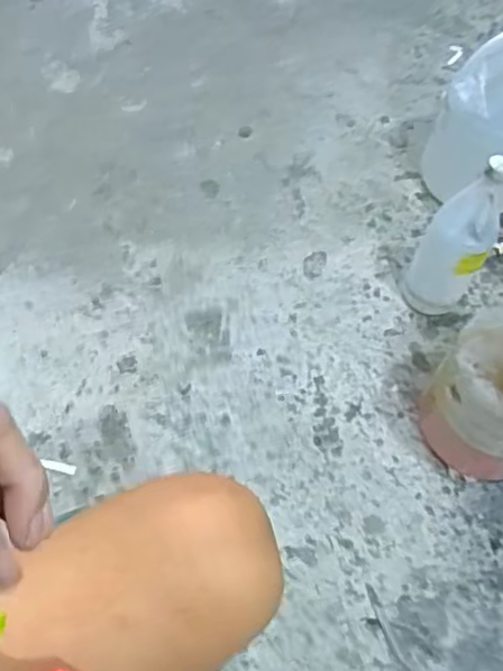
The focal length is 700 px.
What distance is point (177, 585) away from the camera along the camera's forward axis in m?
0.394

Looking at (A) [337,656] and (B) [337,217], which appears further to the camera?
(B) [337,217]

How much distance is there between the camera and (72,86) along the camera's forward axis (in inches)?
47.61

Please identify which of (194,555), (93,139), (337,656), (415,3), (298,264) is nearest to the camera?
(194,555)

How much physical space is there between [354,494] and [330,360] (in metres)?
0.183

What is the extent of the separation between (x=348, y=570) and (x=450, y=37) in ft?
3.423

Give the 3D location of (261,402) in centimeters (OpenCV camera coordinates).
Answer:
(1.1, 8.6, 92.6)

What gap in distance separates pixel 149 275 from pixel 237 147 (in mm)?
303

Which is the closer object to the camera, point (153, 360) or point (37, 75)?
point (153, 360)

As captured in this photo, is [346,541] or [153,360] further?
[153,360]

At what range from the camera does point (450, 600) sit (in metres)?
0.820

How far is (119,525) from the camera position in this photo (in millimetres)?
413

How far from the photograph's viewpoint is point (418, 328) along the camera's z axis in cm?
99.8

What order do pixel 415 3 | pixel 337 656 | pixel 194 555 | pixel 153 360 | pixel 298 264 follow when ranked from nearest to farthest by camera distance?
pixel 194 555, pixel 337 656, pixel 153 360, pixel 298 264, pixel 415 3

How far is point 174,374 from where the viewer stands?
0.935m

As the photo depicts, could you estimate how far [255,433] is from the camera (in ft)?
2.952

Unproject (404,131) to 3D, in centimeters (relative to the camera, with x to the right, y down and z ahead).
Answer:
(26.3, -35.3, 121.1)

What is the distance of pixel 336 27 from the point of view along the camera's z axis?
132.9 cm

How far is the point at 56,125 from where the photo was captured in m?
1.168

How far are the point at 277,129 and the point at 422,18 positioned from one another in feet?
1.495

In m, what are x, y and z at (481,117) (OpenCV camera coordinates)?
(0.325, -0.312, 1.006)

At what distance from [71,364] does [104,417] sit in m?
0.093
